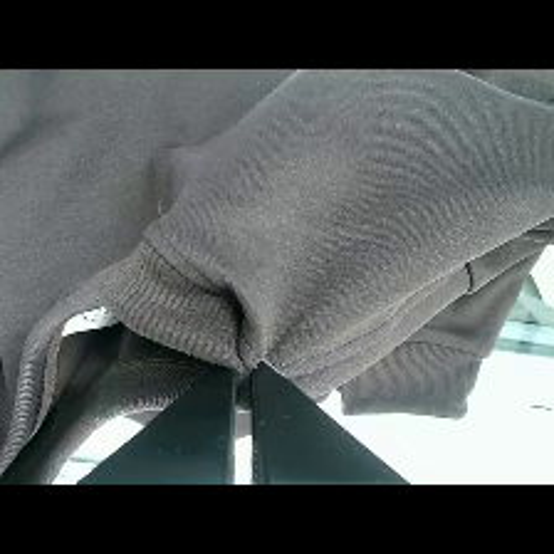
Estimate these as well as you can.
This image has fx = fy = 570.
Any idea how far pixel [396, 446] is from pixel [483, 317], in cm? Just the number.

11.8

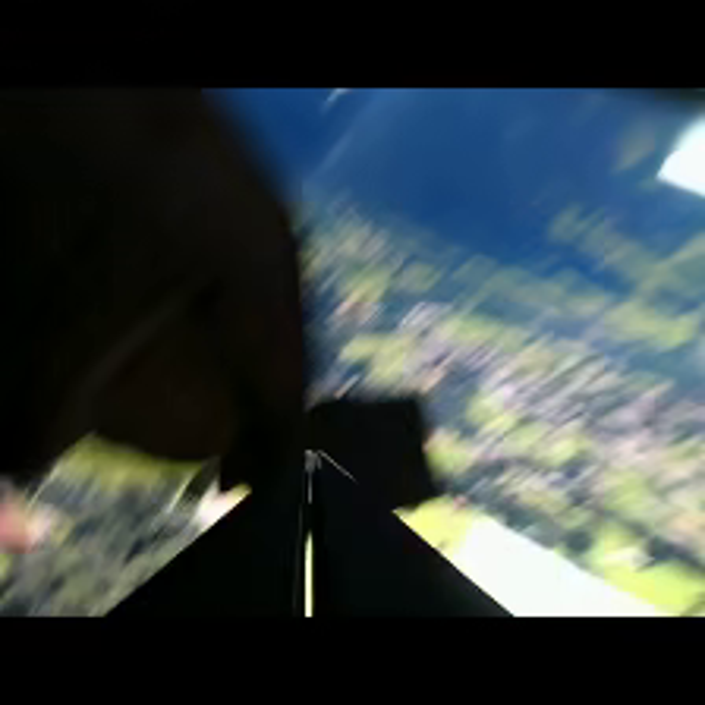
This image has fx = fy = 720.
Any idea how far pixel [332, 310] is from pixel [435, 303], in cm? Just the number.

10.1

